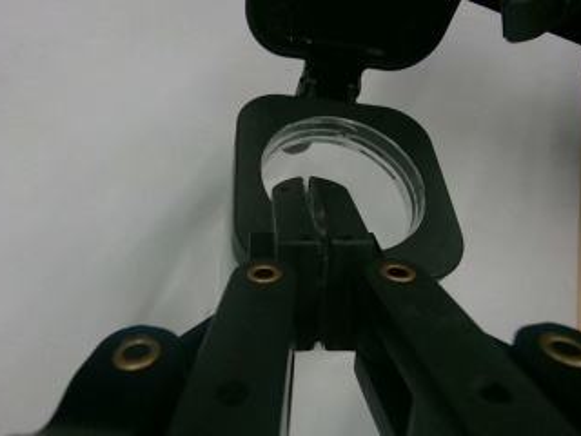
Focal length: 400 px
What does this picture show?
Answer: A black gripper with its fingers close together is in front of a black square object that has a round clear part and a raised black flap, on a plain pale surface.
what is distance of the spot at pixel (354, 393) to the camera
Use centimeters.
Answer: 17.6 cm
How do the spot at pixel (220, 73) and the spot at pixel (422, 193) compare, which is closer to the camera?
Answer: the spot at pixel (422, 193)
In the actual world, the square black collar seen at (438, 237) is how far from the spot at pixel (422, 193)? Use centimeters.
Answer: 2.3 cm
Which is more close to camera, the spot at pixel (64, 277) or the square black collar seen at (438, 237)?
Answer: the square black collar seen at (438, 237)
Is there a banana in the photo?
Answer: No, there is no banana in the photo.
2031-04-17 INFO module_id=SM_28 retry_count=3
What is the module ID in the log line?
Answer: The module ID is SM_28.
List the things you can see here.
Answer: A black gripper with brass-coloured rings, a black square object with a round clear part and an open flap, and a pale surface.
